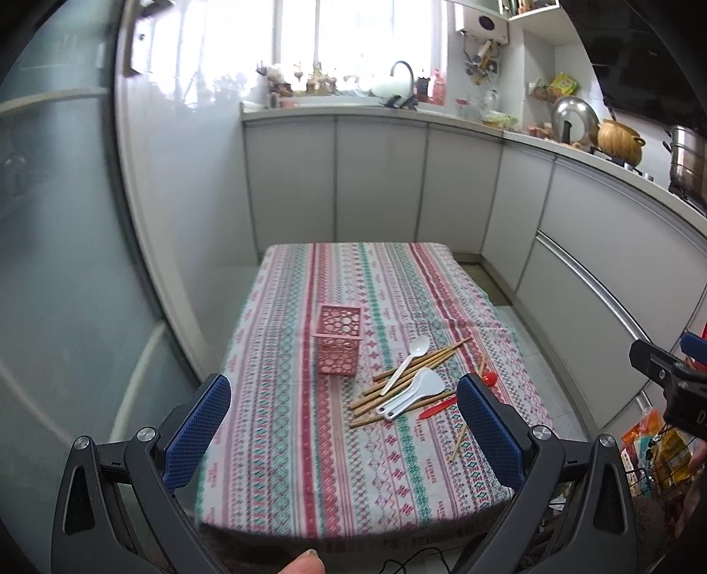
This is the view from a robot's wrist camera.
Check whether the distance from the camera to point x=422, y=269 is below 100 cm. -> yes
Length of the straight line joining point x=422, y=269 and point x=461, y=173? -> 70.6 cm
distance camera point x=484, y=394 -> 9.1 cm
